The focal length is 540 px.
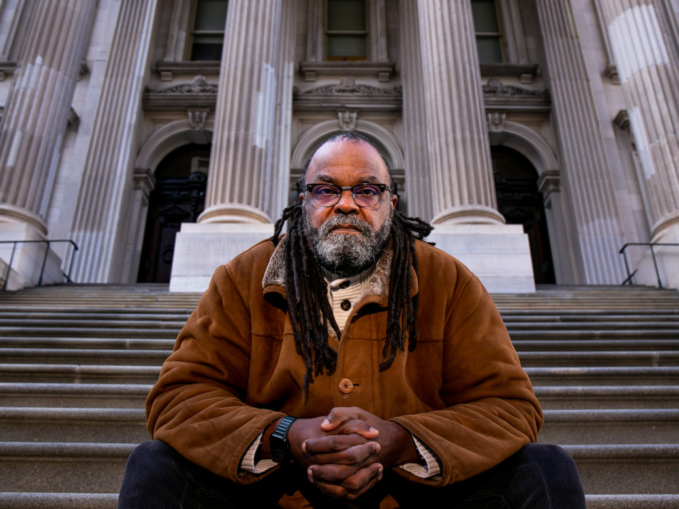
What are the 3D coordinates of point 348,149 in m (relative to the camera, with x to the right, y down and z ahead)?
(0.03, -0.40, 2.07)

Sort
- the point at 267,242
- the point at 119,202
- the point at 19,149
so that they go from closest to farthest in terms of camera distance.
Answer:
the point at 267,242 → the point at 19,149 → the point at 119,202

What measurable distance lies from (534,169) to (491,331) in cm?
1282

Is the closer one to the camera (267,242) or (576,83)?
(267,242)

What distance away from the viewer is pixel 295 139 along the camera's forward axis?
1327cm

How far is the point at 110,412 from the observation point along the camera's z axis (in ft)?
10.7

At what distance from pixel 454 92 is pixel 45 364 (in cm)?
691

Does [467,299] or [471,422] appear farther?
[467,299]

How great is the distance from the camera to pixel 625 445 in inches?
113

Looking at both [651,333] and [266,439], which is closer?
[266,439]

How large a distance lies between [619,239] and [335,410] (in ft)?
37.6

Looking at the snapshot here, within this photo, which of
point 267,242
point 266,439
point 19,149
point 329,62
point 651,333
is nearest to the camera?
point 266,439

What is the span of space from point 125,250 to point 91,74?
4614 millimetres

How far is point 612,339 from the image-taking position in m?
5.03

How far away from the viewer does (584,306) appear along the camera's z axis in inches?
255

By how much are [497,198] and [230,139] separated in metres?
7.25

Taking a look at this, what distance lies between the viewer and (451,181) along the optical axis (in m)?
8.13

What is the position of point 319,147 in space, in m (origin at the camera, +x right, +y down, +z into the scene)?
(-0.08, -0.43, 2.17)

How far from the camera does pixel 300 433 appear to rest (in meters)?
1.50

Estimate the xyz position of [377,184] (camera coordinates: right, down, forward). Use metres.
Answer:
(0.14, -0.27, 2.05)

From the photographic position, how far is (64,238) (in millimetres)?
11586

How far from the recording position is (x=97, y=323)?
5541 mm

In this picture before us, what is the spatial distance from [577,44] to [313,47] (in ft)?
21.8
